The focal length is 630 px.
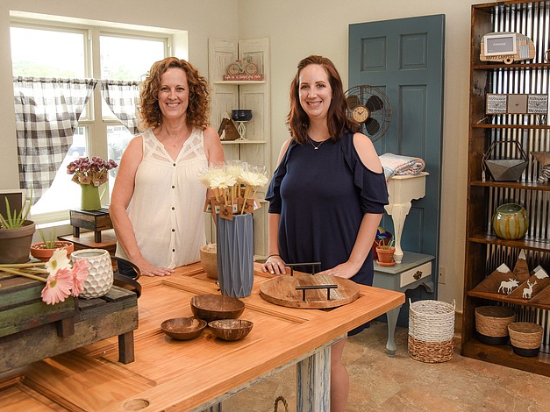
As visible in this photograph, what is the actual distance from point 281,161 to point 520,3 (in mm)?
2065

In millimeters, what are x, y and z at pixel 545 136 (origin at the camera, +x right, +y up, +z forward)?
(1725, 445, 4011)

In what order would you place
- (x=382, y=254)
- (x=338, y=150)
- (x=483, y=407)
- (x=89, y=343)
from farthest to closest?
(x=382, y=254), (x=483, y=407), (x=338, y=150), (x=89, y=343)

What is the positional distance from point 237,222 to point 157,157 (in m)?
0.79

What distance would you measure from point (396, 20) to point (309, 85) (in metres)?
2.30

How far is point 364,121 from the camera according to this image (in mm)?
4598

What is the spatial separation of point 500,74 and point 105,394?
3.54 meters

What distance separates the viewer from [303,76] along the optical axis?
2.50m

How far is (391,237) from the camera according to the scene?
180 inches

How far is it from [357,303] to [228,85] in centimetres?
385

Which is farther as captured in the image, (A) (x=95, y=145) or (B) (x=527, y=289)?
(A) (x=95, y=145)

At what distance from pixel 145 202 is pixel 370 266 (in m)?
1.01

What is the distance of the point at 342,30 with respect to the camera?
4951mm

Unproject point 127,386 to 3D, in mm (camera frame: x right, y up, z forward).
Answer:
(-335, -410, 1434)

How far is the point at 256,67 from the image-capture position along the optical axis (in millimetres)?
5485

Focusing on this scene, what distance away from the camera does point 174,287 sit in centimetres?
225

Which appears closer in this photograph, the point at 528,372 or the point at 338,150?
the point at 338,150

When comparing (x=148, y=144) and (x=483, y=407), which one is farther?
(x=483, y=407)

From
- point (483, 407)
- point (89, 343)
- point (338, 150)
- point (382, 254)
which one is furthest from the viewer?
point (382, 254)

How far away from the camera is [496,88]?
416cm

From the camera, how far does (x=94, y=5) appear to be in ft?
14.9

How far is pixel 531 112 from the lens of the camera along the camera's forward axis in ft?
12.7

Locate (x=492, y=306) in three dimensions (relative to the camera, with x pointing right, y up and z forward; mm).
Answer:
(1470, -679, 4247)
